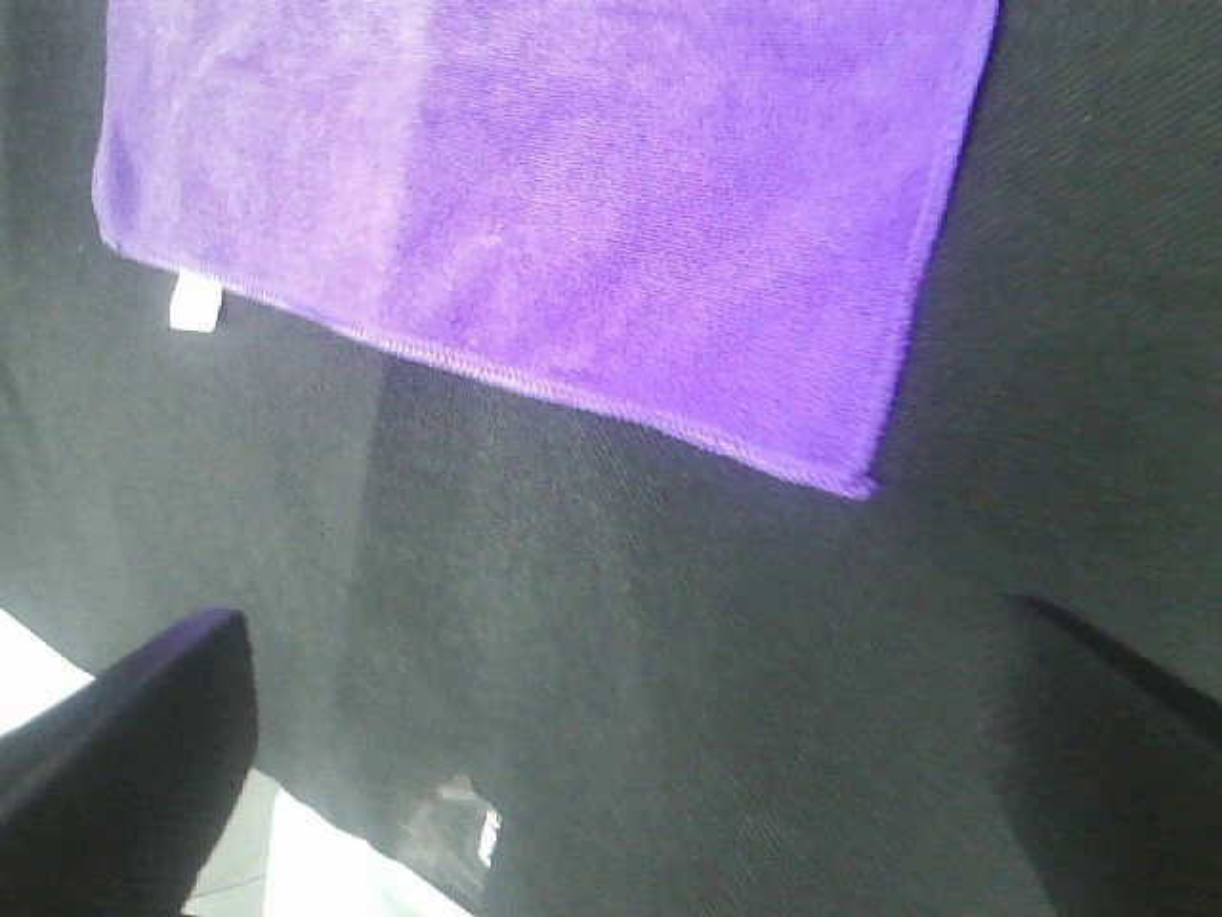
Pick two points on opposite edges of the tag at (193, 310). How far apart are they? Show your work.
Real size ≈ 2.2 cm
Opposite edges: (189, 331), (201, 275)
Size in the image = √((201 - 189)² + (331 - 275)²) = 57 px
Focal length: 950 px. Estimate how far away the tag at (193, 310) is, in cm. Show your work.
Depth = focal length · real size / size in the image = 950 · 2.2 / 57 = 36.7 cm
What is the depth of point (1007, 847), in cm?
22.5
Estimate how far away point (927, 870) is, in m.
0.236
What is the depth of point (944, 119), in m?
0.210
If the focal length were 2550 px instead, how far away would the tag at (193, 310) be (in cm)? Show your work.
Depth = focal length · real size / size in the image = 2550 · 2.2 / 57 = 98.4 cm
